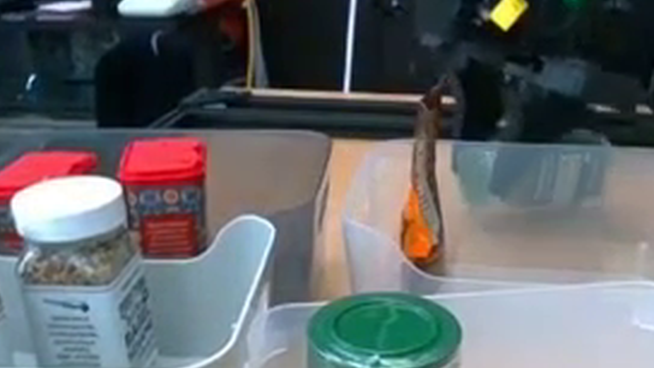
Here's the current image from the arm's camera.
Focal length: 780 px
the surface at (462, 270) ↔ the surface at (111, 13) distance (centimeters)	175.6
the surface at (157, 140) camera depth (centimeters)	47.1
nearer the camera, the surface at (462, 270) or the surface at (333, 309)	surface at (333, 309)
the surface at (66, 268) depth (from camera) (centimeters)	31.6
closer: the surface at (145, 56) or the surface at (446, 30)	surface at (446, 30)
